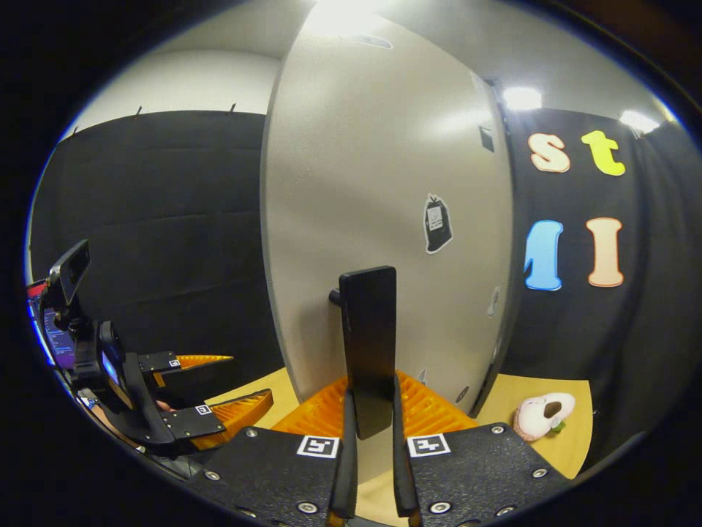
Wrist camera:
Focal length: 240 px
Q1. At what distance from the camera does the black door handle @ (366,344) appear?
A1. 10.9 cm

Q2. In terms of distance to the camera, which is greater: pixel (215,149) or pixel (365,177)?
A2. pixel (215,149)

Q3. Quick one: depth of pixel (393,259)?
A3. 14.7 cm

Q4. Report the point-to-point distance between pixel (267,178) and pixel (365,177).
A4. 6.0 cm

Q5. Can you measure pixel (292,272) to the black door handle @ (366,344)?
A5. 5.3 cm

Q6. Which is nearer in depth, pixel (267,178) or pixel (257,258)?
A6. pixel (267,178)

Q7. What's the range from the camera to pixel (292,272)?
A7. 10.9 cm

